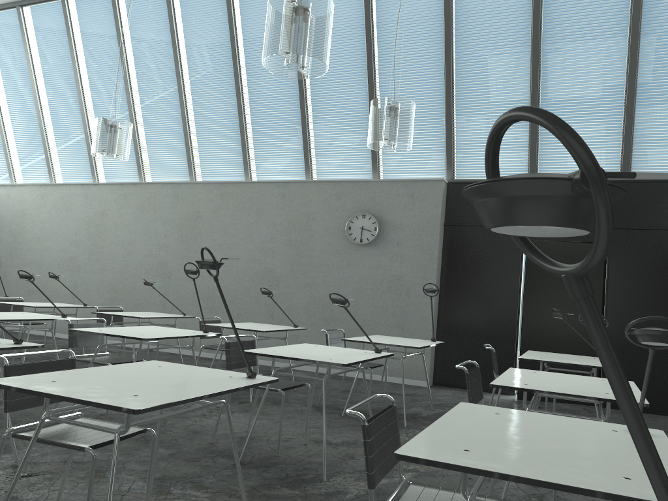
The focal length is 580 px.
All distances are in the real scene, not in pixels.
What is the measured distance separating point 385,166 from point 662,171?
10.5 ft

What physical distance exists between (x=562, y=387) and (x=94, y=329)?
319 centimetres

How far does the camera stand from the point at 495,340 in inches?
270

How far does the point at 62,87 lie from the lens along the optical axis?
948 centimetres

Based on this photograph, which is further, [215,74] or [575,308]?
[215,74]

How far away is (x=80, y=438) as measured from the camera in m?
2.28

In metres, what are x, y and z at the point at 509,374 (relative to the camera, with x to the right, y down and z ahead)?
(1.01, 0.71, 3.32)

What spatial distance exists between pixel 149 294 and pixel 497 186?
8.78 metres

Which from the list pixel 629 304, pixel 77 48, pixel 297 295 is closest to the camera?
pixel 629 304

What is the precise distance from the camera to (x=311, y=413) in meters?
4.96

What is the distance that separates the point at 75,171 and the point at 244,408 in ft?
21.6

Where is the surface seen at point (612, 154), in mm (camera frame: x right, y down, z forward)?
(3123, -1073, 6494)

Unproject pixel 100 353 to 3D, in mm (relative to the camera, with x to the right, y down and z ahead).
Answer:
(-1866, 825, 4616)

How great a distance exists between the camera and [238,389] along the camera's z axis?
7.39 feet

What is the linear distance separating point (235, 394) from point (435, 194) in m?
3.41

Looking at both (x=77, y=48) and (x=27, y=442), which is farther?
(x=77, y=48)

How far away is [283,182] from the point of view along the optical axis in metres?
8.00

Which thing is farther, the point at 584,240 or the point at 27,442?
the point at 584,240

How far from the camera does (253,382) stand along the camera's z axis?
94.1 inches

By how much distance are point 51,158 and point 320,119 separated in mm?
5156

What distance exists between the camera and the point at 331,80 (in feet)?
25.1

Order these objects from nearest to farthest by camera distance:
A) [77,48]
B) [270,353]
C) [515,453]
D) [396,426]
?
[515,453] → [396,426] → [270,353] → [77,48]

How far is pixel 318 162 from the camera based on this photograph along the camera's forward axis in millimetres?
7960
